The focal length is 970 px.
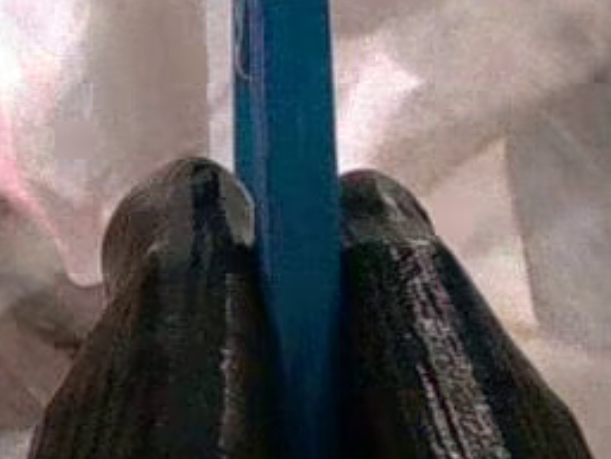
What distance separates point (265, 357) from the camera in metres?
0.067

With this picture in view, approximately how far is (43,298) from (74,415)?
0.746m

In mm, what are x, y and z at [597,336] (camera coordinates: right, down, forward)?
(232, 85, 806)

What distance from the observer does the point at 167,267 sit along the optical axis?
2.84 inches

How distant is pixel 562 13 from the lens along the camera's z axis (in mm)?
897

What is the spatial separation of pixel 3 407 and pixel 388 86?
427mm

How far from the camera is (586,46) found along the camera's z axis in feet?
2.912

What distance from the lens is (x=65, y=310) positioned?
2.557 feet

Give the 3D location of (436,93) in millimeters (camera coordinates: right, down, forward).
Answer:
(114, -120, 864)

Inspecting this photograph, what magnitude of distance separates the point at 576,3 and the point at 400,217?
2.886ft

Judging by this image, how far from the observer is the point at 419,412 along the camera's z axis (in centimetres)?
6.4

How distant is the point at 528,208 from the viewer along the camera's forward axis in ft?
2.739

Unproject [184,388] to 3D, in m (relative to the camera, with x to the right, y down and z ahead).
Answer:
(-0.008, 0.010, 0.062)

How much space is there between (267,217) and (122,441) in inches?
0.82

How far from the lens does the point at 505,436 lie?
2.51 inches

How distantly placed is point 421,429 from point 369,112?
31.55 inches

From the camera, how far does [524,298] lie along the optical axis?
81.0 cm

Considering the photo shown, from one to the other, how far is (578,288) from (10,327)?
46.5 centimetres

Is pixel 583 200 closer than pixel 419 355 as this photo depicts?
No
